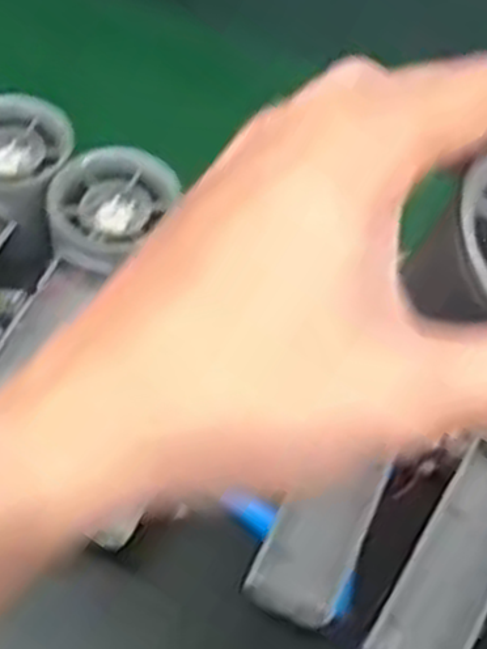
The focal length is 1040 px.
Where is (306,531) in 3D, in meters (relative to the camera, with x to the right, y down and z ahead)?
(0.024, 0.079, 0.393)

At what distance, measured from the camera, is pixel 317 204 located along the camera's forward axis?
0.21 meters

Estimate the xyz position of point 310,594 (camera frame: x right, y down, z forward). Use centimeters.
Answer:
(2.5, 10.2, 38.7)

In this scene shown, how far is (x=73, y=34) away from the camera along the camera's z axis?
819 millimetres

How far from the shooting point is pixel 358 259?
208 mm

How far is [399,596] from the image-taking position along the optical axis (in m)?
0.39

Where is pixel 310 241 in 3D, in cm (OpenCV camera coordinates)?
(1.3, -1.6, 20.5)

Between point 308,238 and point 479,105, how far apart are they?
5.3 centimetres

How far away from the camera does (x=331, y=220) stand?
20.7 cm

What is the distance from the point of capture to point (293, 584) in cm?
38.9

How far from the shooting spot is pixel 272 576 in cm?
39.0

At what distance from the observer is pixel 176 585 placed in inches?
19.47

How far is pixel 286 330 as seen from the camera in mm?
203

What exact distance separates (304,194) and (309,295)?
0.066 ft
